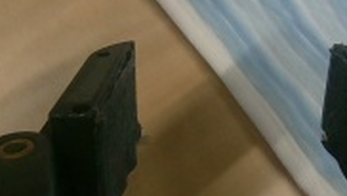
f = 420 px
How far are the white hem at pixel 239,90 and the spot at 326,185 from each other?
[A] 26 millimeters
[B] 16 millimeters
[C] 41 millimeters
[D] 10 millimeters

[C] 41 millimeters

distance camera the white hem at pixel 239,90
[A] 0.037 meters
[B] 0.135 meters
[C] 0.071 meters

[B] 0.135 meters

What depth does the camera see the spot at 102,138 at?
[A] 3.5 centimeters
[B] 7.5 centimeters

[B] 7.5 centimeters

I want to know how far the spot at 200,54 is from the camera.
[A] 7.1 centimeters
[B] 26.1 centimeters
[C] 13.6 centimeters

[C] 13.6 centimeters

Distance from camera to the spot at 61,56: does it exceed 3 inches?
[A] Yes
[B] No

[A] Yes

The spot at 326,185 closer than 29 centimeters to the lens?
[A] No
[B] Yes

[B] Yes

